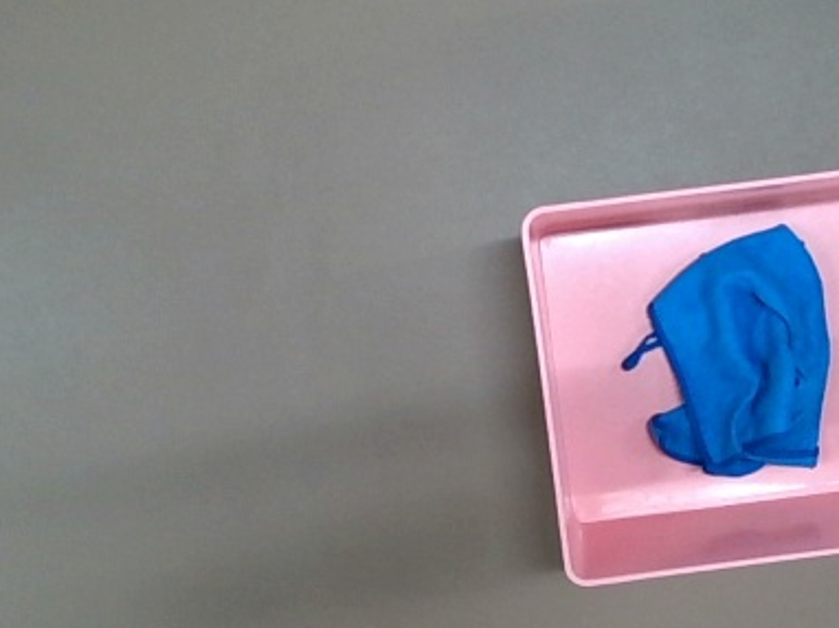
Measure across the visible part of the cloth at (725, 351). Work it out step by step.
Real size ~ 15.9 cm
Edges: (713, 252), (740, 474)
Size in the image = sqrt((740 - 713)**2 + (474 - 252)**2) = 224 px
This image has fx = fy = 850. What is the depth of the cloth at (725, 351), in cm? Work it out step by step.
Depth = focal length * real size / size in the image = 850 * 15.9 / 224 = 60.3 cm
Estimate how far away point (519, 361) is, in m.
0.62
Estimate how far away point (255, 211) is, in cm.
60.4
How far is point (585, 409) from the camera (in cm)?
62.5
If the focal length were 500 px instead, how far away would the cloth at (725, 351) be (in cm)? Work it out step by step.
Depth = focal length * real size / size in the image = 500 * 15.9 / 224 = 35.5 cm
